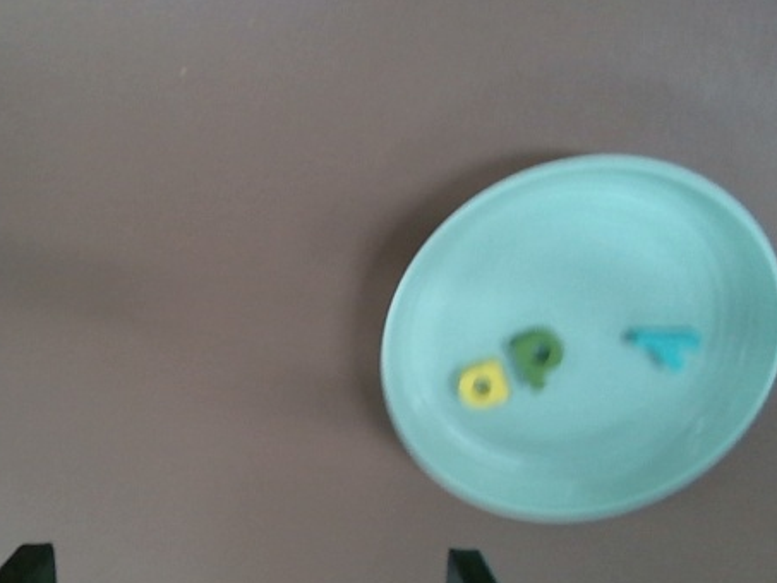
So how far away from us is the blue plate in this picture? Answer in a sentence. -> From the viewpoint of this photo, the blue plate is 0.336 m away.
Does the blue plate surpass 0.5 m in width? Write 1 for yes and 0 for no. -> 0
